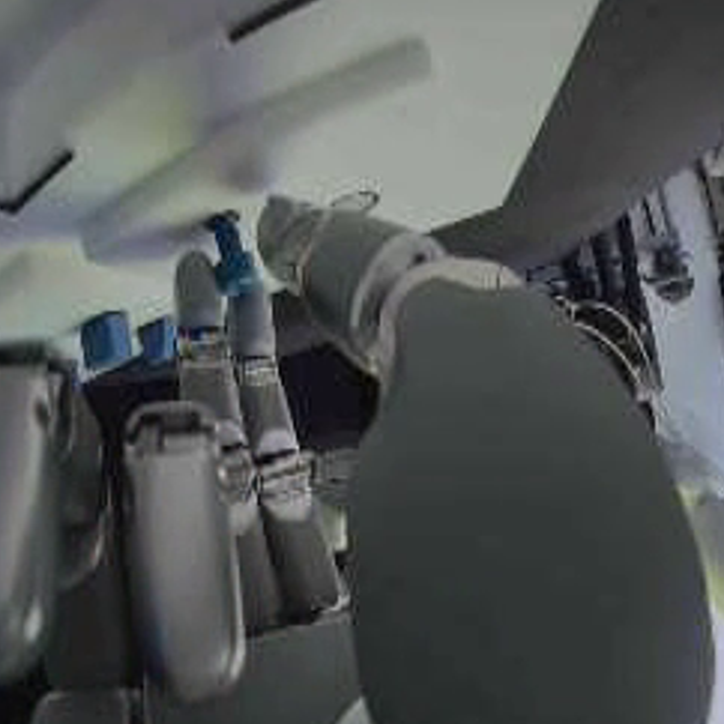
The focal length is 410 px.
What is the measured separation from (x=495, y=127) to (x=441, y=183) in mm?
38

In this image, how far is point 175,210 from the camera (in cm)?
10.7

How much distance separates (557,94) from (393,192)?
0.230 feet

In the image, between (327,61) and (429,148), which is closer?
(327,61)

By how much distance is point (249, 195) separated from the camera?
11.8 cm

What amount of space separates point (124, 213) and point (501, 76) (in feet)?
0.366

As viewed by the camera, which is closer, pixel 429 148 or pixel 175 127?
pixel 175 127

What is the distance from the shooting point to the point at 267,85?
0.081 meters

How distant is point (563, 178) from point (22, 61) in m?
0.259

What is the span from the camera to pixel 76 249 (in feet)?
0.358

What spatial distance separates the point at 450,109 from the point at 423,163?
0.029 meters

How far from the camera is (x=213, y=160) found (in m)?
0.095

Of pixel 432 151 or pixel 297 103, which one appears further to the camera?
pixel 432 151

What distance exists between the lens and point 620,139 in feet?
0.609

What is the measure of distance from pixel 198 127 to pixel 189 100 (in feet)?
0.033

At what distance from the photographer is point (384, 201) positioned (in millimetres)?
166

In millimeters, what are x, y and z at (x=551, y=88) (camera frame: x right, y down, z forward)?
(64, -74, 117)

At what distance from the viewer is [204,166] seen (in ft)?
0.315

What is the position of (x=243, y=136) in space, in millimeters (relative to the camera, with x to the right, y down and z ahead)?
(-29, -45, 93)

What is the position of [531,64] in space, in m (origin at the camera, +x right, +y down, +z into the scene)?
(0.049, -0.069, 0.100)

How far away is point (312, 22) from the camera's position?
69mm
